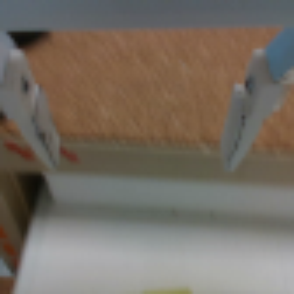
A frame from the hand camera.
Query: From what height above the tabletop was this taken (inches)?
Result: Around 7.6 inches
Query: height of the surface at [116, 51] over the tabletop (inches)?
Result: Around 0.0 inches
